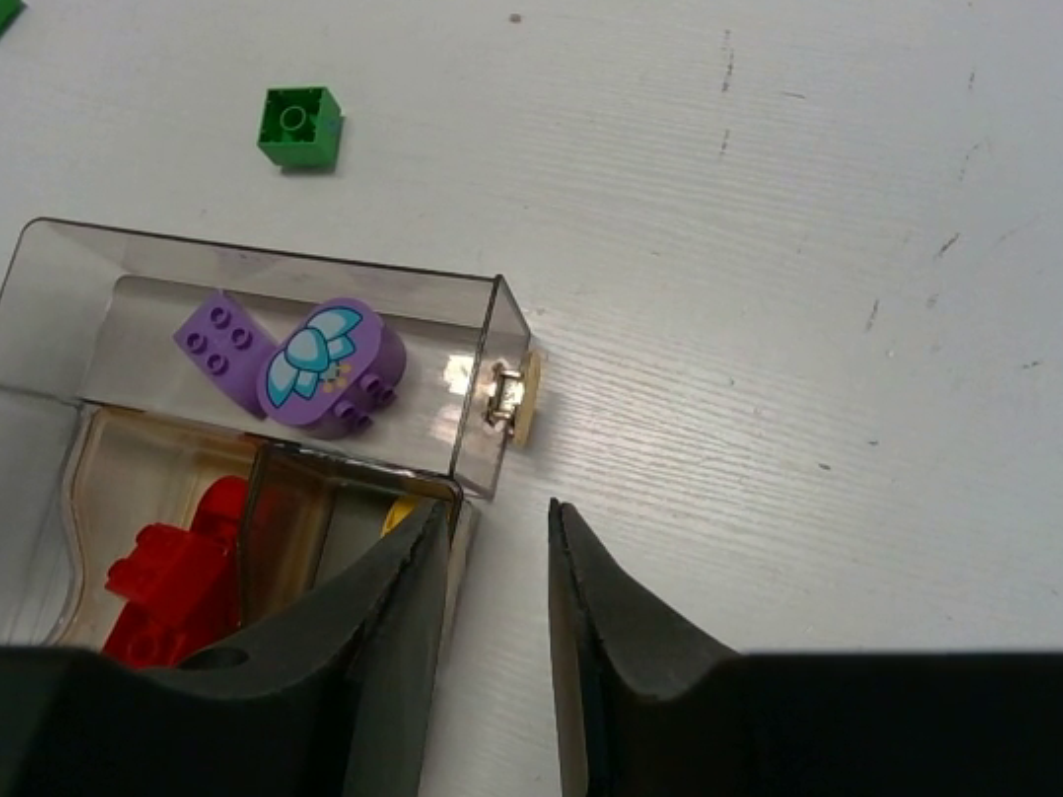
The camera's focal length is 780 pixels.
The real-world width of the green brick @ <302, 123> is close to 3.8 cm.
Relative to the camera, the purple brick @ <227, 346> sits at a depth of 35.7 cm.
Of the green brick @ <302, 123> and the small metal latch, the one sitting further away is the green brick.
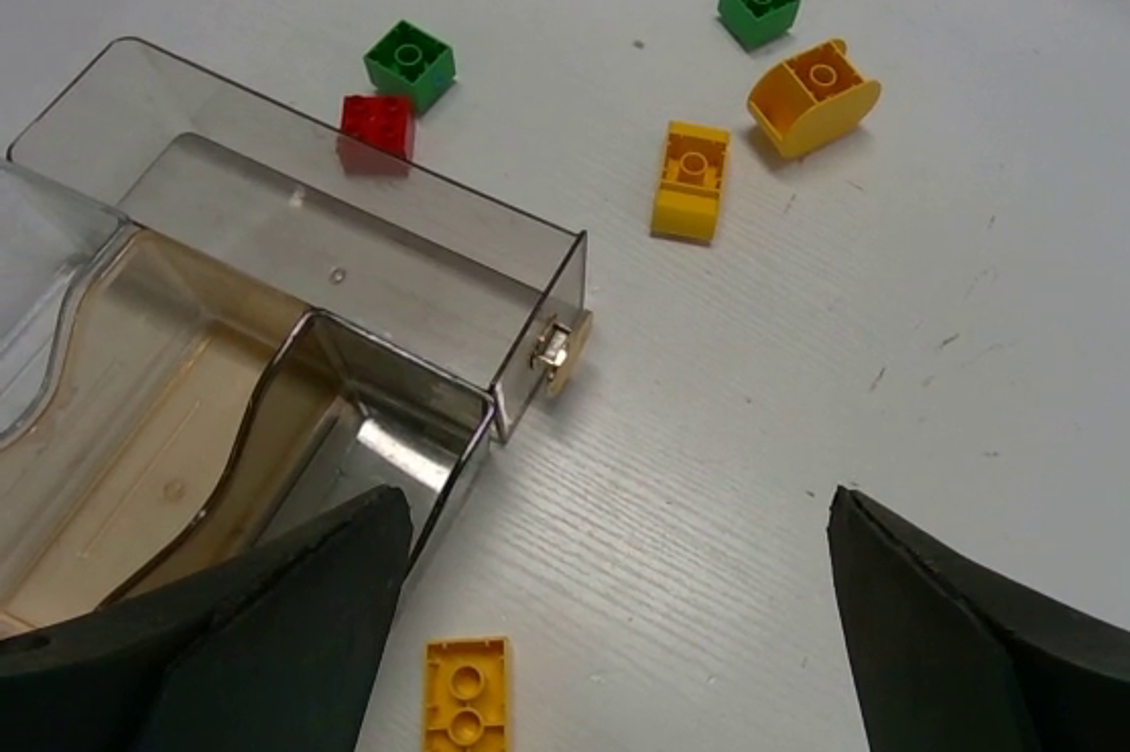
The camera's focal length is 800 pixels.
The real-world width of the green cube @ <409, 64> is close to 4.0 cm.
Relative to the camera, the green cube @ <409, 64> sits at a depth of 39.8 cm.
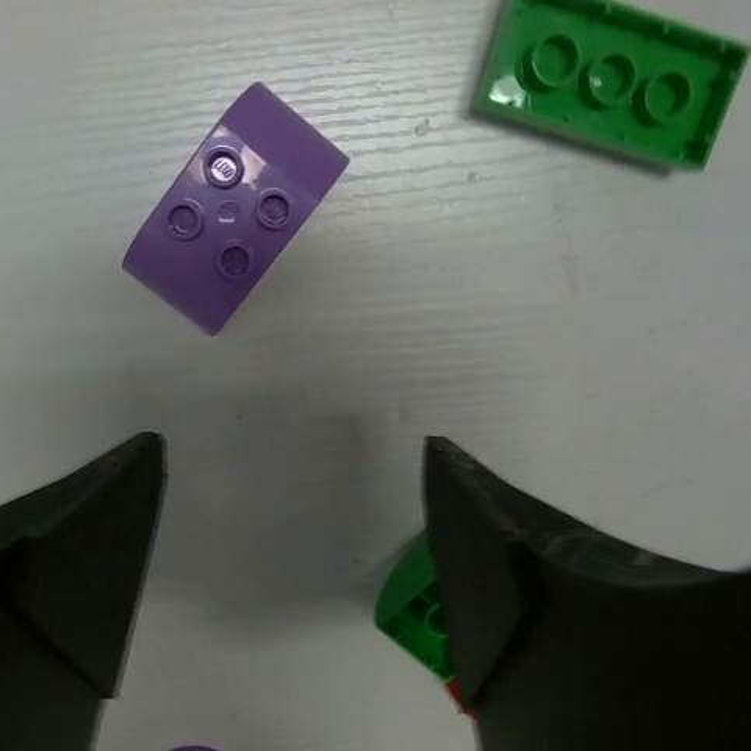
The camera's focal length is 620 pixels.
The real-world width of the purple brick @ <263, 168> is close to 3.1 cm.
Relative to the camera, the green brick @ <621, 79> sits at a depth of 16.0 cm.
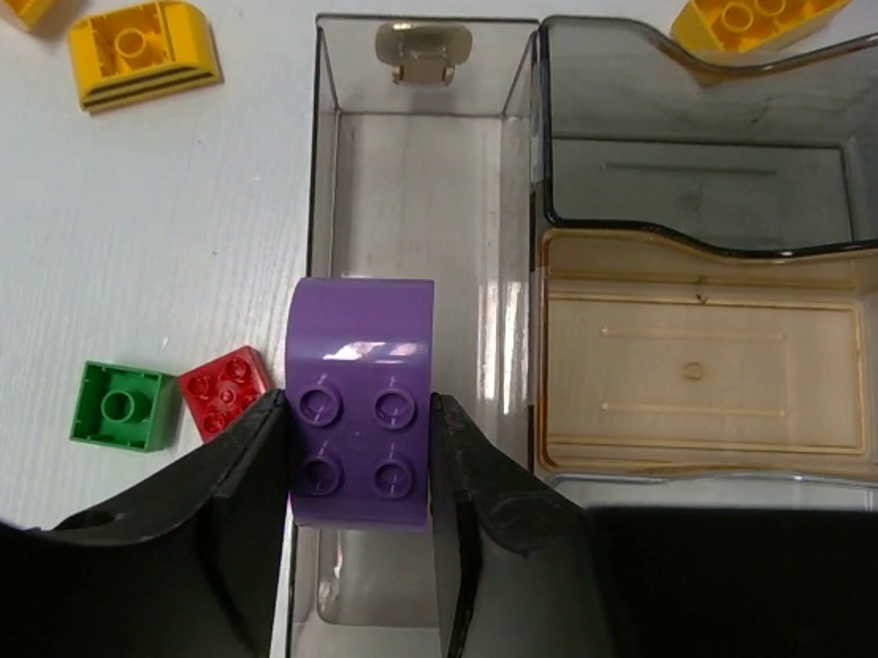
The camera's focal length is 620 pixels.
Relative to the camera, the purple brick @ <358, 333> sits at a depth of 13.3 cm.
